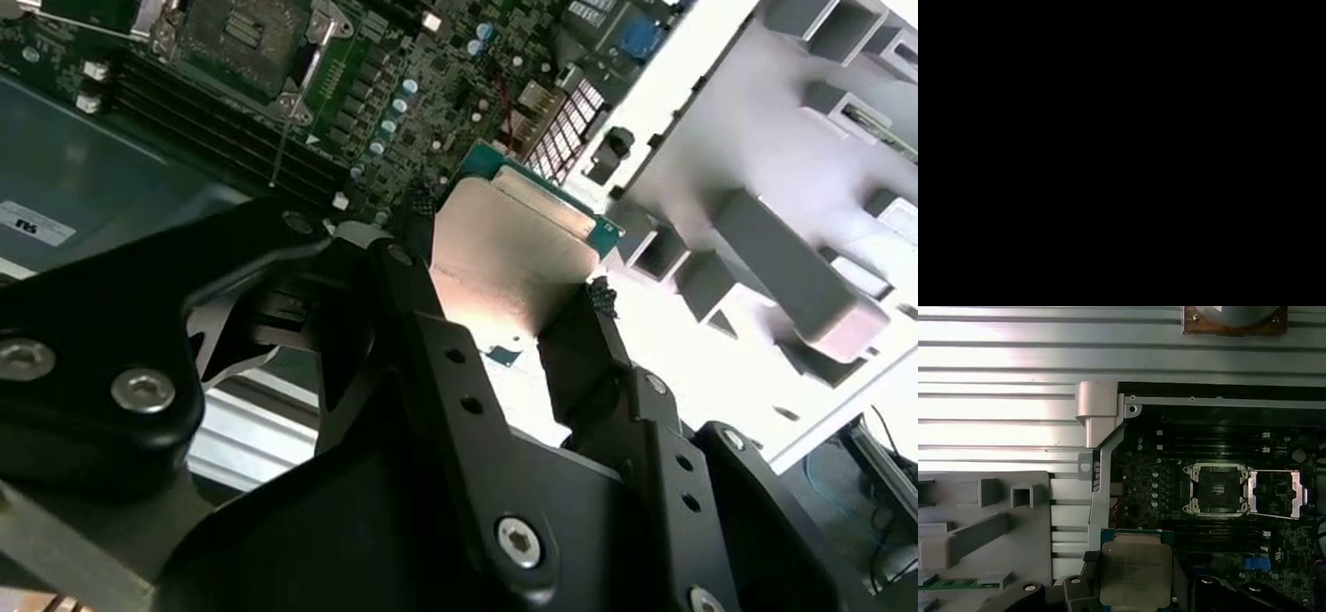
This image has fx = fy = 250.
The distance from the cpu at [1135, 574] to the spot at [993, 529] is 256 mm.
The segment joining the spot at [1000, 381] and the spot at [1161, 525] has a length of 325 mm.
Given the spot at [957, 435] and the spot at [1116, 543], the farther one from the lens is the spot at [957, 435].
